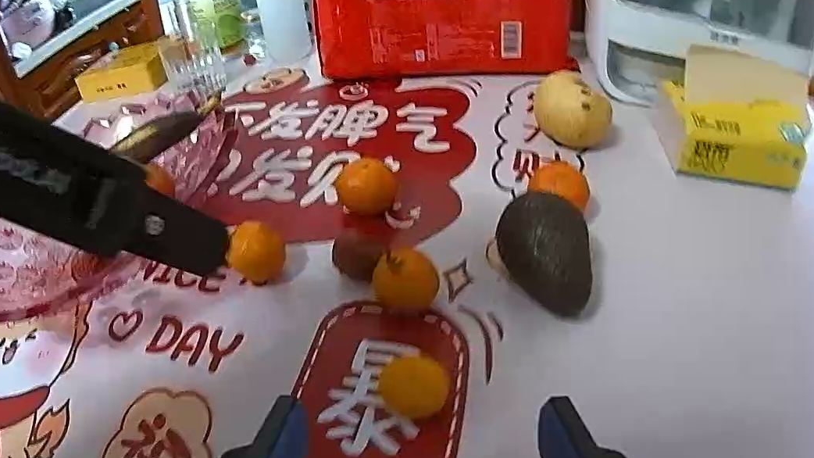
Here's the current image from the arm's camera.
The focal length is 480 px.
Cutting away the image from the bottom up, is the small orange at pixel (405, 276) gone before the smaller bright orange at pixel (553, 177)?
yes
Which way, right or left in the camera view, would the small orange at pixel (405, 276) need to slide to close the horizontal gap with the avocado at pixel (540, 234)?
right
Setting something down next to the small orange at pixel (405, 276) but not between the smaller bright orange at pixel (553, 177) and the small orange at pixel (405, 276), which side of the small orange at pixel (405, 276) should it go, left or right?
left
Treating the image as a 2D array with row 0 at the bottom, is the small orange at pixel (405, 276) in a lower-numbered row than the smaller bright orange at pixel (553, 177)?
yes
